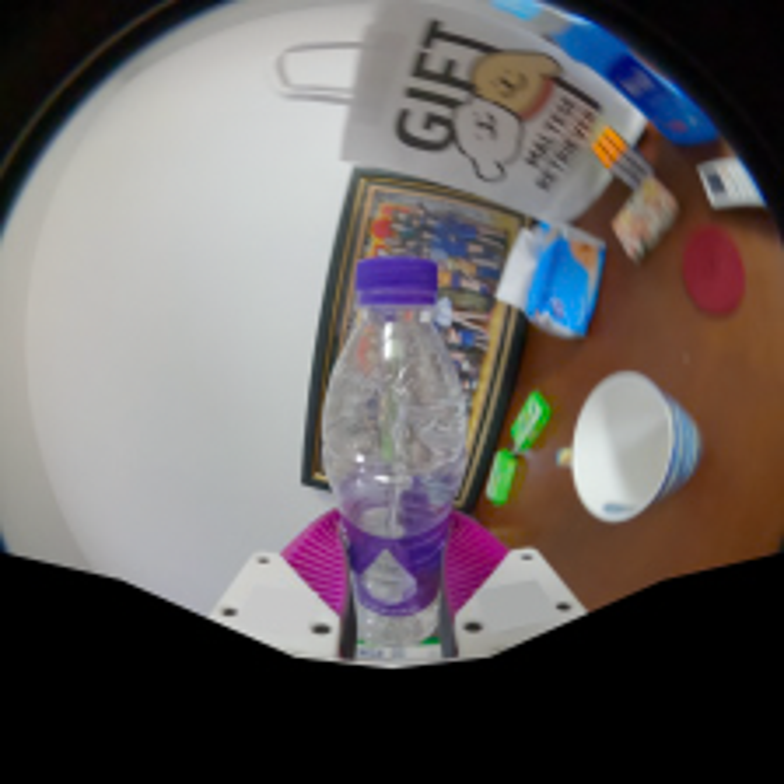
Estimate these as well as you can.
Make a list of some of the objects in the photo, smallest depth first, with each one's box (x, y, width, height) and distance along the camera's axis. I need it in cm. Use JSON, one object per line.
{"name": "blue snack packet", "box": [497, 224, 109, 116], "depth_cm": 31.1}
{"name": "green candy wrapper", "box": [511, 392, 42, 63], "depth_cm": 39.6}
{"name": "green candy wrapper", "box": [486, 448, 32, 60], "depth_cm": 45.2}
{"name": "framed group photo", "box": [301, 168, 231, 343], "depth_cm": 45.4}

